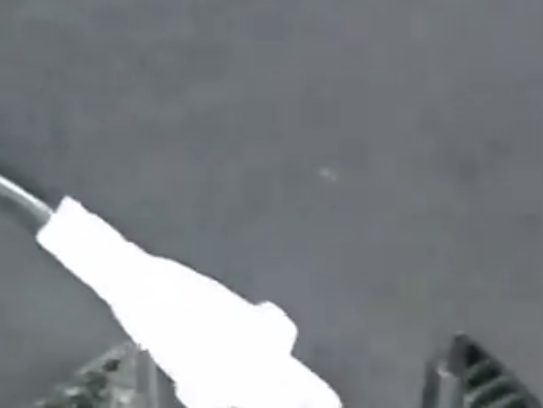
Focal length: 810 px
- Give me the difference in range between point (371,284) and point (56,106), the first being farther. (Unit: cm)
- Approximately 2.9 cm.
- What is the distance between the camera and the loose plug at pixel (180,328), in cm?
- Approximately 15.0 cm.
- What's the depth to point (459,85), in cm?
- Approximately 14.5 cm.
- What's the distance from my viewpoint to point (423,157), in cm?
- Approximately 15.0 cm.
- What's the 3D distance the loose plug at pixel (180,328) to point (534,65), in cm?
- Approximately 7.8 cm.
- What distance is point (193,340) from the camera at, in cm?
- Approximately 15.2 cm.
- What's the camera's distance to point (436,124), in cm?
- Approximately 14.8 cm.
